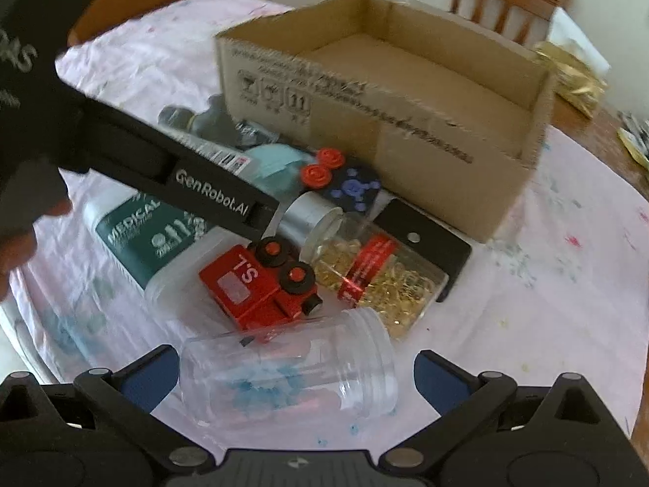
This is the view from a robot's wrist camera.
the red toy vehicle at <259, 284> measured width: 4.6 centimetres.
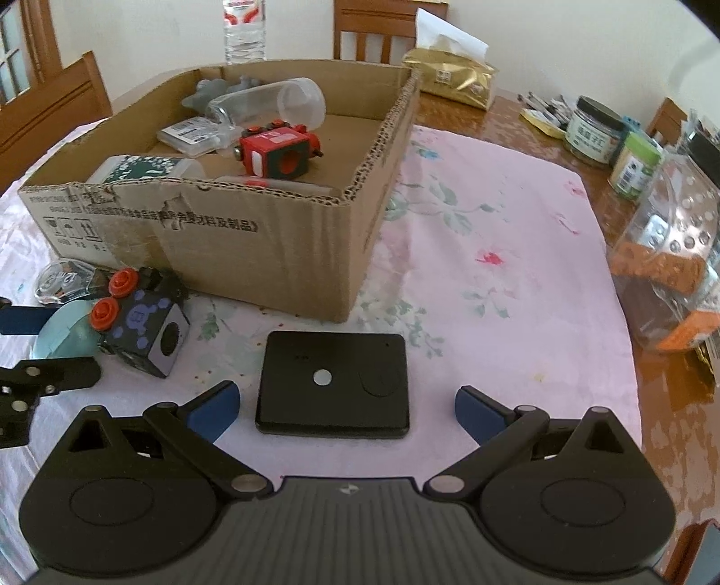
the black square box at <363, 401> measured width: 6.6 centimetres.
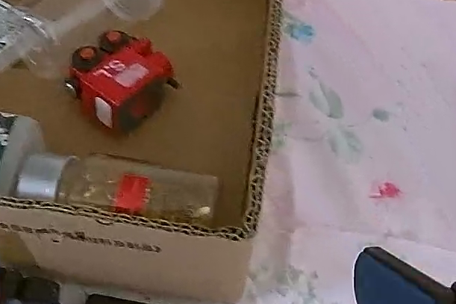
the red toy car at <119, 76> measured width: 5.3 centimetres.
